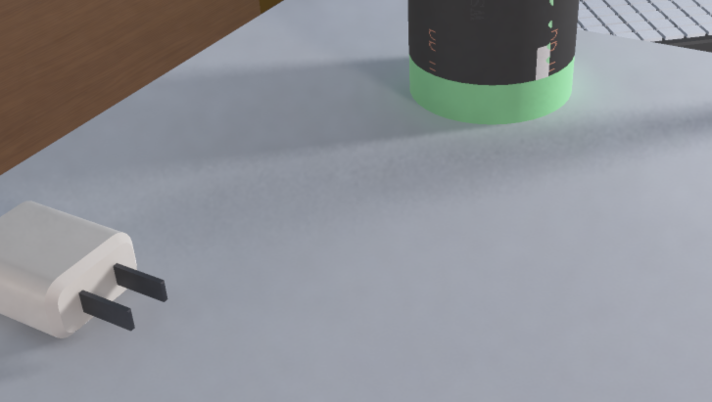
Question: Compute the depth of the plug at (51,270) in camera coordinates.
Options: 116 mm | 246 mm | 359 mm | 169 mm
Answer: 246 mm

Question: With the surface at (501,302) as zero, what's the depth of the surface at (405,194)?
Options: 15 mm | 80 mm | 26 mm | 46 mm
Answer: 46 mm

Question: Compare the surface at (467,0) with the surface at (12,161): which one is closer to the camera?
Options: the surface at (12,161) | the surface at (467,0)
Answer: the surface at (467,0)

